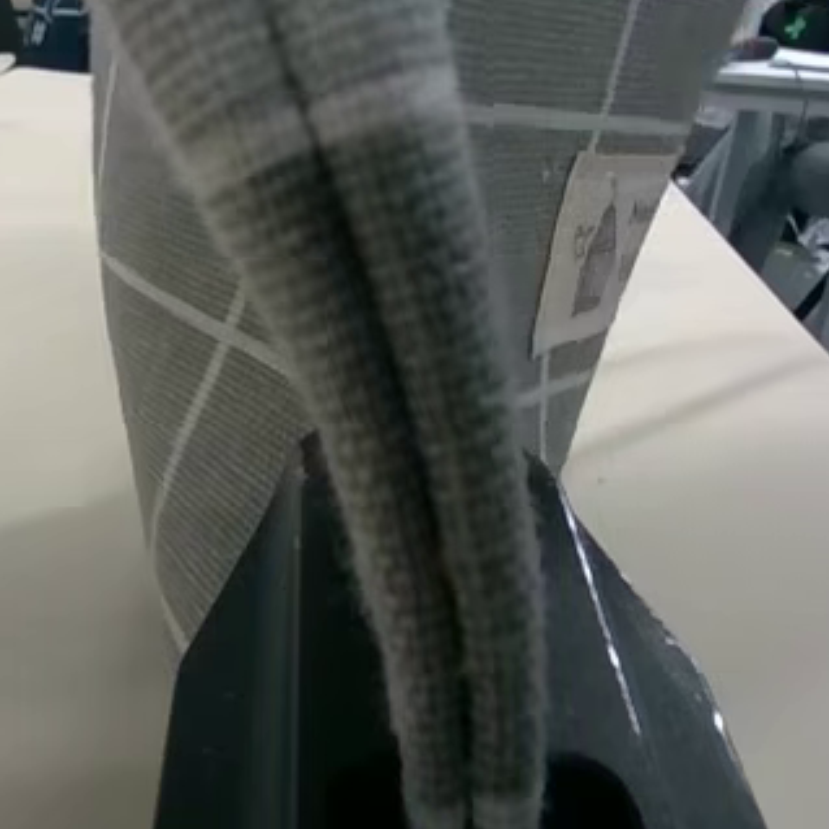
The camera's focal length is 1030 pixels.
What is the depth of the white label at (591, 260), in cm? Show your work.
Actual span ~ 2.6 cm
Edge pixels: (563, 345), (626, 158)
Span in pixels = sqrt((626 - 563)**2 + (345 - 158)**2) = 197 px
Distance from the camera = focal length * actual span / span in pixels = 1030 * 2.6 / 197 = 13.6 cm
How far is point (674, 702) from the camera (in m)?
0.07
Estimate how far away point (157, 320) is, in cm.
11.6
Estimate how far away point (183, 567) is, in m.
0.12
